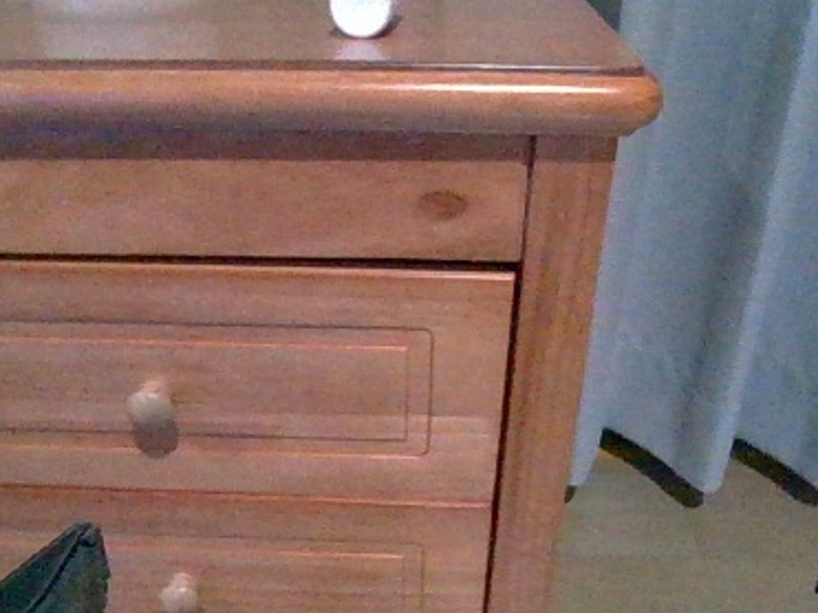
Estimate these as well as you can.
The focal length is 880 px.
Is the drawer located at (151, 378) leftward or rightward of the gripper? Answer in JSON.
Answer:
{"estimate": "left"}
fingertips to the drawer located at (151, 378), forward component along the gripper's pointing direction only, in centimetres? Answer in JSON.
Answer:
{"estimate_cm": 32.4}
